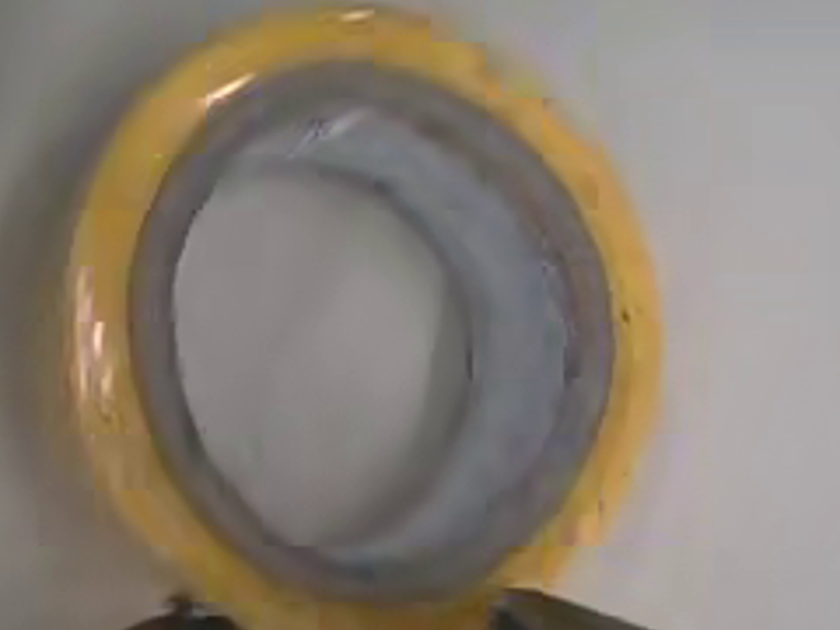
Q1. Before the grasp: does the tape roll fit within a 80 millimeters grip aperture?
A1. Yes

Q2. Estimate the camera's range to the tape roll. Tell me briefly.
A2. 113 millimeters from the camera.

